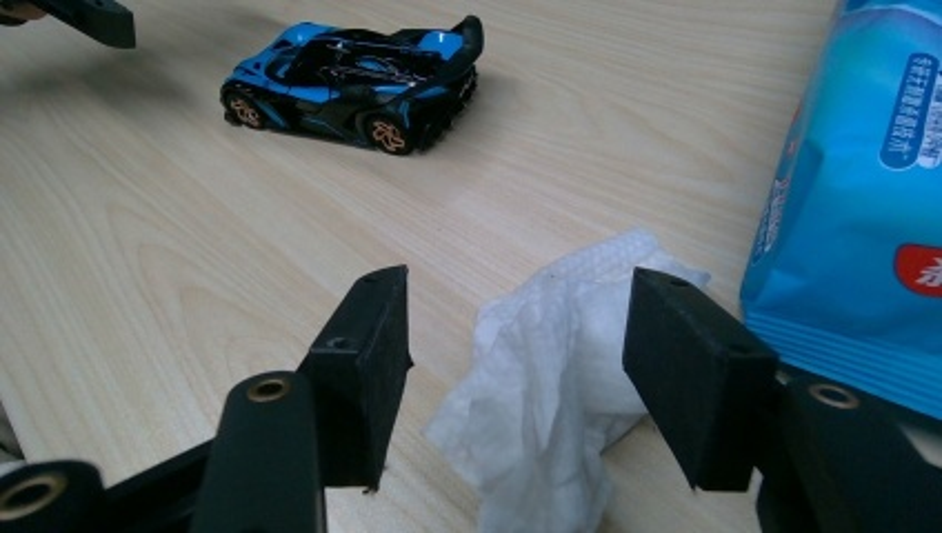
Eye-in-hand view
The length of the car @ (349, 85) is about 13 cm.
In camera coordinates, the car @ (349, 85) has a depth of 22 cm.
